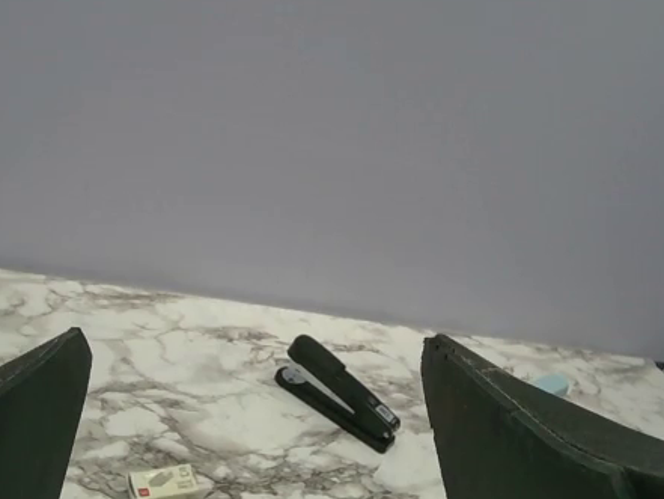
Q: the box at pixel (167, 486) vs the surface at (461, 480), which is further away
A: box at pixel (167, 486)
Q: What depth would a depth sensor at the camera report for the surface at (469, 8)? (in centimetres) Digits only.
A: 70.8
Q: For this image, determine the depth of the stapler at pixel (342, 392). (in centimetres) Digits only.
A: 63.2
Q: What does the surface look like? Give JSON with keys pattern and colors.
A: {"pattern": "marble veining", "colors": ["white", "grey-brown"]}
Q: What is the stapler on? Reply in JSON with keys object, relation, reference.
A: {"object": "stapler", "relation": "on", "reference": "marble-patterned surface"}
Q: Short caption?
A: Black stapler and small box on marble
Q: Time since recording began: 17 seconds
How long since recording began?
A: It has been 17 seconds since recording began.
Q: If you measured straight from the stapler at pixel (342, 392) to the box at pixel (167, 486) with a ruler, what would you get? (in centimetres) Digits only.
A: 21.5
